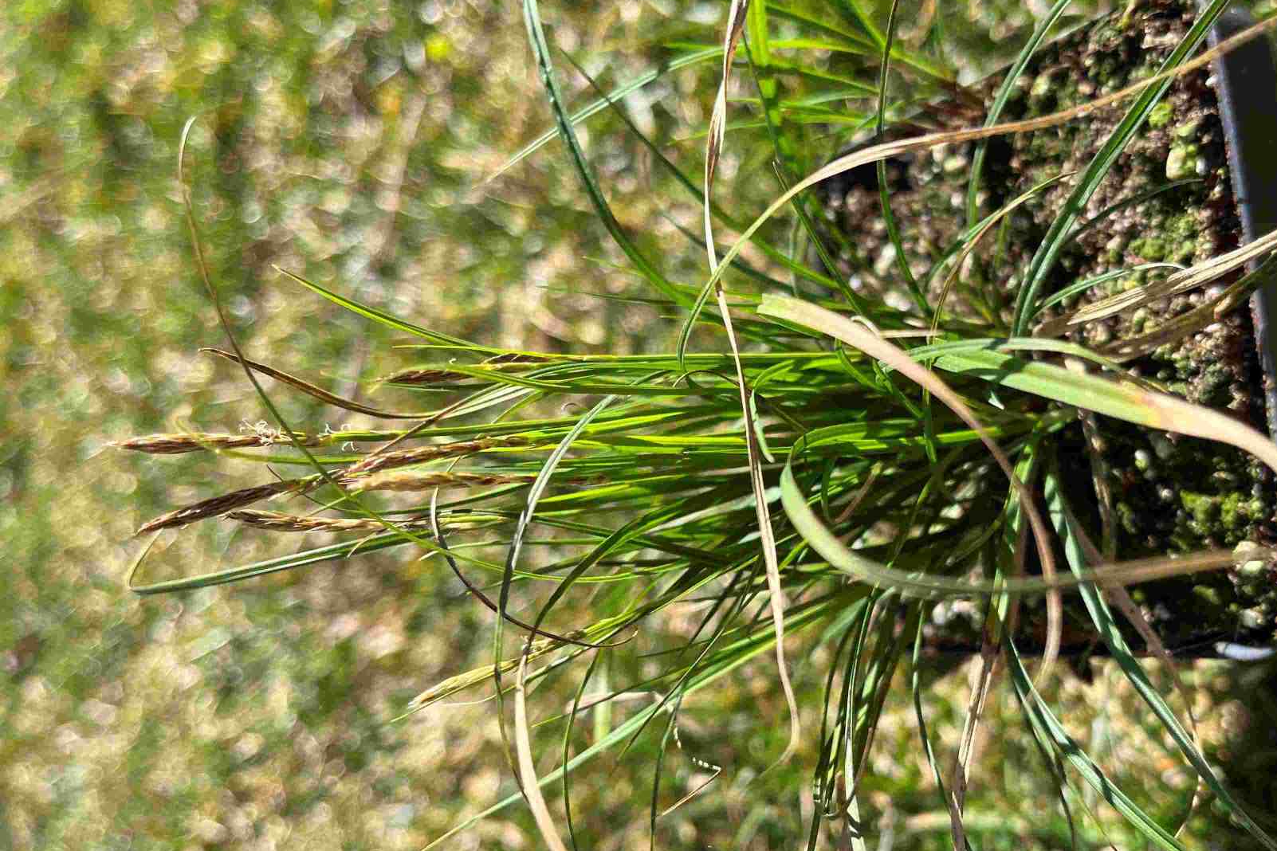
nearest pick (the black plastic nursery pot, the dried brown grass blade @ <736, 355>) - The dried brown grass blade
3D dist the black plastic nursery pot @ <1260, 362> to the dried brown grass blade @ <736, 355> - 0.083 meters
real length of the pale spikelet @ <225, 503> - 0.025 meters
